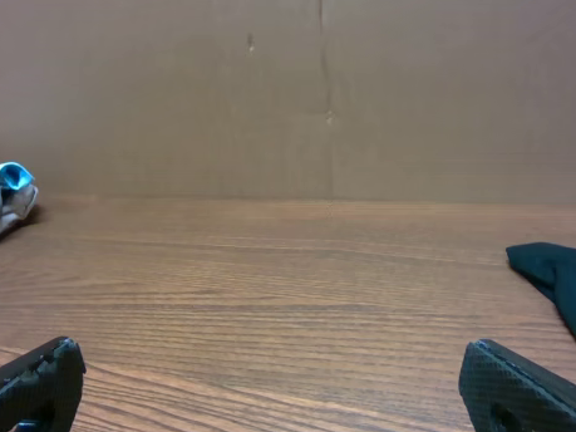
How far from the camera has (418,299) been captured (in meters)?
0.408

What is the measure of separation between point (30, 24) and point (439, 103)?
627 millimetres

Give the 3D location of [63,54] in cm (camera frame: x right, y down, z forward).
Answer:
(-35.8, -25.7, 62.6)

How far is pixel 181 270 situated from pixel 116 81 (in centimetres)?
34.2

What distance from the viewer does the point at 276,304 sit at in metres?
0.419

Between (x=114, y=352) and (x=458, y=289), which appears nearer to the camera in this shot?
(x=114, y=352)

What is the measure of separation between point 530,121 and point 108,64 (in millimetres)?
606

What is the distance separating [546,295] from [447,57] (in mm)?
302

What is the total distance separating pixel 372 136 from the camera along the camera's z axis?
0.583 metres

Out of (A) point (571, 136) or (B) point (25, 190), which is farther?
(B) point (25, 190)

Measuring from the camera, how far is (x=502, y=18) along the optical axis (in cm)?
47.9

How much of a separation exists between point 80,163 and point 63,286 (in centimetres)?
32.5

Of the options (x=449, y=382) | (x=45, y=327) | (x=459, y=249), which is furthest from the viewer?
(x=459, y=249)

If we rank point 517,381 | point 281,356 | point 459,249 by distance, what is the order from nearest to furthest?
1. point 517,381
2. point 281,356
3. point 459,249

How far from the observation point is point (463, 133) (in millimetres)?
553

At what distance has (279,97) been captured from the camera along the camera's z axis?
0.585 meters

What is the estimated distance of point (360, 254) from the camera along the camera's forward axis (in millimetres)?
492

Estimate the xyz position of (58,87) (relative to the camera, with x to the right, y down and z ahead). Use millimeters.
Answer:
(-384, -215, 657)

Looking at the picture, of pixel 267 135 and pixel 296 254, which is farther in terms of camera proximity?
pixel 267 135

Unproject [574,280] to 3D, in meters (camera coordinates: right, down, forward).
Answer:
(0.259, 0.059, 0.378)

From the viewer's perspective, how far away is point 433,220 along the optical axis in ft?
1.829

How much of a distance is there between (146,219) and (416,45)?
46.2 centimetres

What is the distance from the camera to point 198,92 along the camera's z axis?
60.6cm
